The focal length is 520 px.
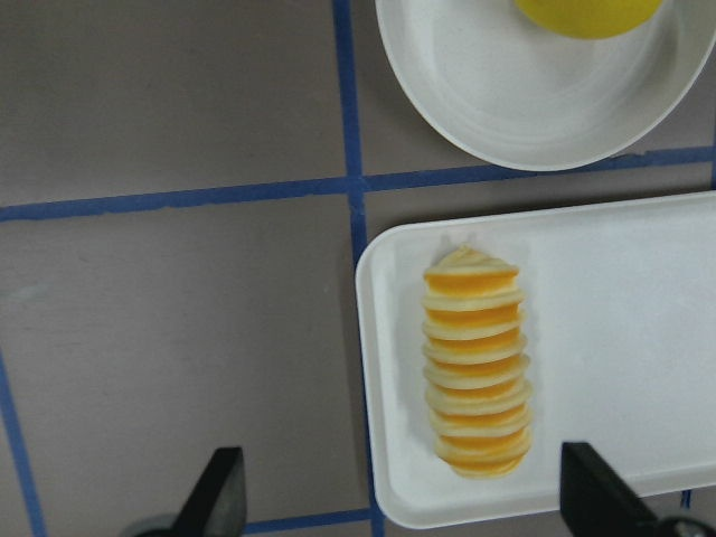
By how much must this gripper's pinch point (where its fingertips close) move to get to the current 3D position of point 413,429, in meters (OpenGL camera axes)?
(0.025, -0.055, -0.204)

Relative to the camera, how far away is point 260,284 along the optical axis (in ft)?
1.090

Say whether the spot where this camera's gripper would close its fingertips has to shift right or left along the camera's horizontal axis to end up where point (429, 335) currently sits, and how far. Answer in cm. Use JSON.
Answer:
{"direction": "right", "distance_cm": 3.0}

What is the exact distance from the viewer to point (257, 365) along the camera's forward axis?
1.134ft

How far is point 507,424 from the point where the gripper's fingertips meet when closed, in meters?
0.181

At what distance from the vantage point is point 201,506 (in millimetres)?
115

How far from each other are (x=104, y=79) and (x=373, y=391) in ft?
0.818

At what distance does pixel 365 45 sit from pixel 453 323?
171 mm

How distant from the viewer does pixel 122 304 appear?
32.9cm

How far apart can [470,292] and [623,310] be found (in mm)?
127

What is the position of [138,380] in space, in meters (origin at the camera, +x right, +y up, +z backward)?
(-0.146, -0.074, -0.342)

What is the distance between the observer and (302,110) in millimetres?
309

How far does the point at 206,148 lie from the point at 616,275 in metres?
0.276

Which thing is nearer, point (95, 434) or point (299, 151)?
point (299, 151)

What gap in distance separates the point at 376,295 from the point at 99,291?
0.174 m

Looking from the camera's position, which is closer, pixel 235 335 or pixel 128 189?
pixel 128 189

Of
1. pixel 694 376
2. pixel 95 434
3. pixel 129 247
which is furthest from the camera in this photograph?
pixel 694 376

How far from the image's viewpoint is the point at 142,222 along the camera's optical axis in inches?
12.48

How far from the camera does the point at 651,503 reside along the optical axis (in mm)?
395

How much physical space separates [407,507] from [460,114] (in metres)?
0.273

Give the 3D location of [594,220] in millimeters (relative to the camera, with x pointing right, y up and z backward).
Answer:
(152, 31, -337)

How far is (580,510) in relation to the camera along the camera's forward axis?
13.2 cm

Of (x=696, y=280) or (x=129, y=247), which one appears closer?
(x=129, y=247)

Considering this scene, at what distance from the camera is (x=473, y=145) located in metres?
0.299

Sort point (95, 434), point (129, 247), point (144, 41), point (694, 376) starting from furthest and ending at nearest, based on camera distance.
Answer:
point (694, 376), point (95, 434), point (129, 247), point (144, 41)

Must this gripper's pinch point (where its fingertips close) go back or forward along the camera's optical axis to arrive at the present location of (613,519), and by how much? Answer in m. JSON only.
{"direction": "back", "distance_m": 0.046}

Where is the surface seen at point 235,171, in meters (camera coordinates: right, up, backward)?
(-0.075, 0.058, -0.314)
